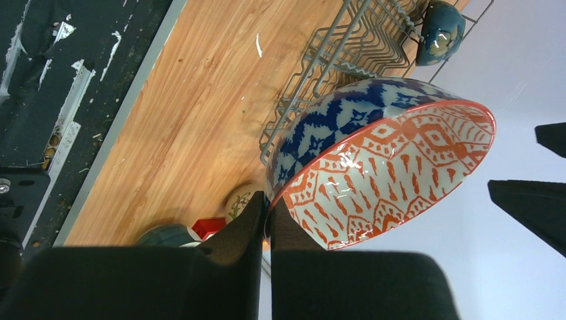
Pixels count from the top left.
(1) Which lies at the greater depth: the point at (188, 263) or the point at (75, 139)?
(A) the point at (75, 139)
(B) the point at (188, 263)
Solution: A
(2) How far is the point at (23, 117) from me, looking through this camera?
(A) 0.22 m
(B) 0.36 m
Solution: A
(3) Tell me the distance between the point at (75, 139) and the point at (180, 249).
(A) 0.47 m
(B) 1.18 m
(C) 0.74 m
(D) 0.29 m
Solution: D
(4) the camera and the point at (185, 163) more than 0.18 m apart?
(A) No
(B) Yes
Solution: B
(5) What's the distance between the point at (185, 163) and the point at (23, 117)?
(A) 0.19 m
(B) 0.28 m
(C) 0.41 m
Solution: A
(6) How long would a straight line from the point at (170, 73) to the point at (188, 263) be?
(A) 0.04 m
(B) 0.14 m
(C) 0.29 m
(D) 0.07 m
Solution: C
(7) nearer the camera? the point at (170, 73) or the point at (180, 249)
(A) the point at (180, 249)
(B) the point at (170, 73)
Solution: A
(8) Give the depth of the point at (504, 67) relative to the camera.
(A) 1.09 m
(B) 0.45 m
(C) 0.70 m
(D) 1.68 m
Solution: C
